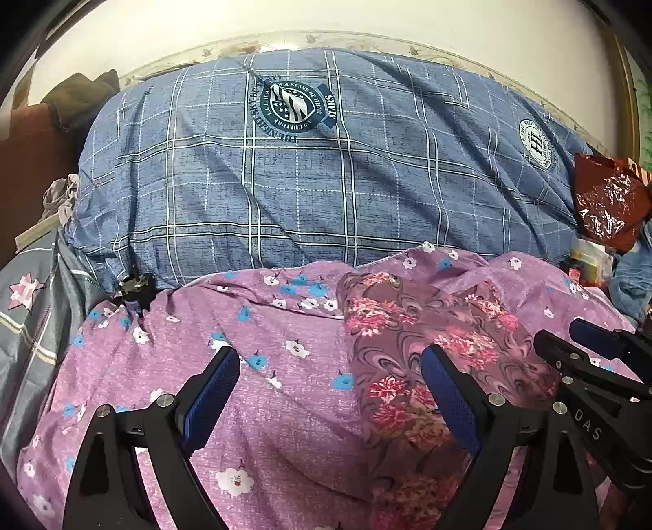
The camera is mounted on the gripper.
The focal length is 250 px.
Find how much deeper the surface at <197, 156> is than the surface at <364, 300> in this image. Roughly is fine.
79 mm.
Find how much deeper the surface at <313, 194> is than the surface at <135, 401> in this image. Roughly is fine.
199 mm.
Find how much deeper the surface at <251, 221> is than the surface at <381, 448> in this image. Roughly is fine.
250 mm.
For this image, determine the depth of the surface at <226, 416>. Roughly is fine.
189 mm.
